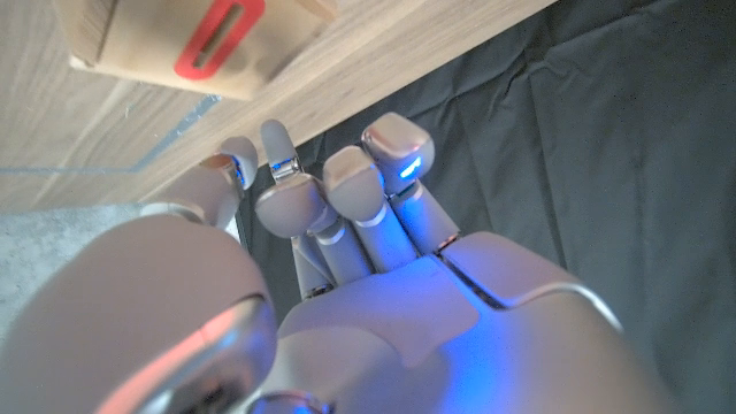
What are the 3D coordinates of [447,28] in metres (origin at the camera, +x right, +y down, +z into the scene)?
(0.108, -0.216, 0.325)

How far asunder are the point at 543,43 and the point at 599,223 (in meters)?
0.26

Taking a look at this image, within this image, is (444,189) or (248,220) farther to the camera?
(248,220)

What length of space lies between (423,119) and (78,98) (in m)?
0.45

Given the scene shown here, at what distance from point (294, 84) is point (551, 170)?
40.3cm

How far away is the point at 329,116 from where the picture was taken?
0.49m

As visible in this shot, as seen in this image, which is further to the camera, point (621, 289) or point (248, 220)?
point (248, 220)

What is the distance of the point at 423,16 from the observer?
29.0 cm

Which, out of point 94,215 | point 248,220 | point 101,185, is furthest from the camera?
point 248,220

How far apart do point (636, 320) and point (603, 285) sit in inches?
2.56

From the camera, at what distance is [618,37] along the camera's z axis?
336 millimetres

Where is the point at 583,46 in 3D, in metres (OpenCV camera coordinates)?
(0.304, -0.211, 0.352)

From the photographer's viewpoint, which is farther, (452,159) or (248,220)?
(248,220)

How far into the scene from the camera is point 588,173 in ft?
1.25

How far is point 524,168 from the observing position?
41.3cm

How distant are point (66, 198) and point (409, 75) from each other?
671 millimetres

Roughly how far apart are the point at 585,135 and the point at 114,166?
0.74 metres

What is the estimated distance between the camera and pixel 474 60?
411 mm

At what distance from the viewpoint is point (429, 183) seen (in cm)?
48.6

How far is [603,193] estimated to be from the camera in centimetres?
37.9

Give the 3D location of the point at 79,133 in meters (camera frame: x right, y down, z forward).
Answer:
(-0.346, -0.090, 0.313)

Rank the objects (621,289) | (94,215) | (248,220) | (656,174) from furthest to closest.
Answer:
(248,220), (94,215), (621,289), (656,174)

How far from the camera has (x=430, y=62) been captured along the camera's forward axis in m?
0.40
